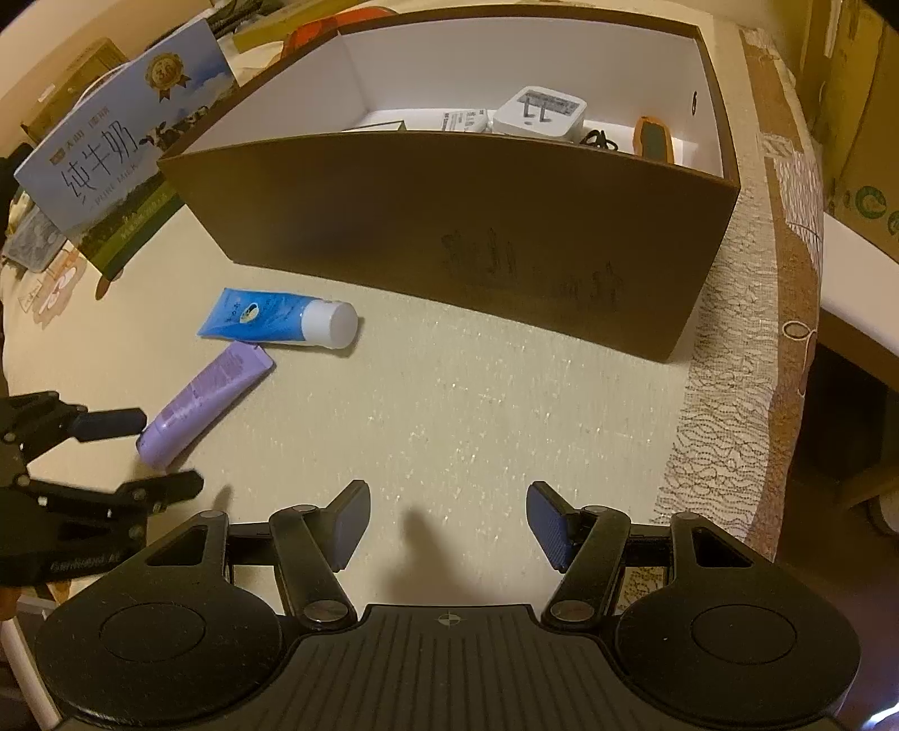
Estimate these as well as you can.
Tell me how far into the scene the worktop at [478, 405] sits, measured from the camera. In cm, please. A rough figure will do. 21
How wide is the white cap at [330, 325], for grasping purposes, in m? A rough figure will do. 0.03
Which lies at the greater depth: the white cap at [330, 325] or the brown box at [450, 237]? white cap
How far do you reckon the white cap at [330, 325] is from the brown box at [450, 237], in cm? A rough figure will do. 8
